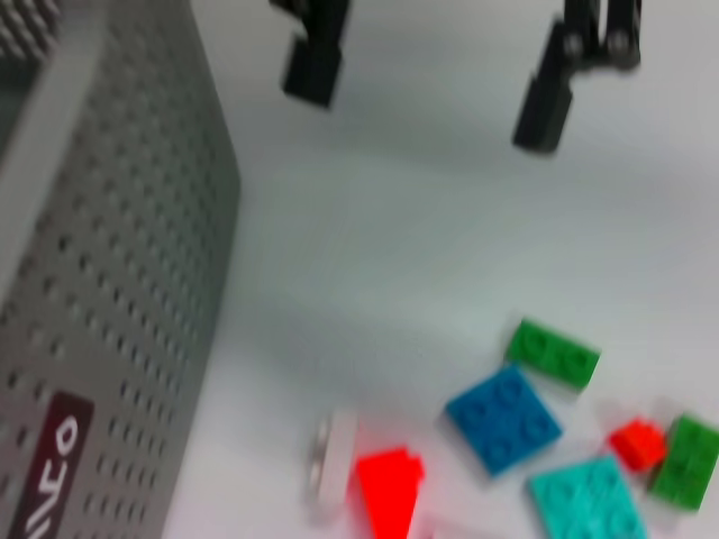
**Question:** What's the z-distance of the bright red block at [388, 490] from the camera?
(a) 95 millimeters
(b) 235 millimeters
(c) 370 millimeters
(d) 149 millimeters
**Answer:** b

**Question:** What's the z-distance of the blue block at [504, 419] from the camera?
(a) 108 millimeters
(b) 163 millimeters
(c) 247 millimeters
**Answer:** c

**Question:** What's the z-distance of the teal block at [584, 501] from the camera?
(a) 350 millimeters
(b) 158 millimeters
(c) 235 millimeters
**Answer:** c

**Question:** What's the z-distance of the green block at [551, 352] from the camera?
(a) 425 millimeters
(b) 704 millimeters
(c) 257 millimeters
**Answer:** c

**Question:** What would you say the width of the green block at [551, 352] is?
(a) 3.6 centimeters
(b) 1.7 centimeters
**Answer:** b

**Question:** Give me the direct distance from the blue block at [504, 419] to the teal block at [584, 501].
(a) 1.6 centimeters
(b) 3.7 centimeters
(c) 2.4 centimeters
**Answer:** b

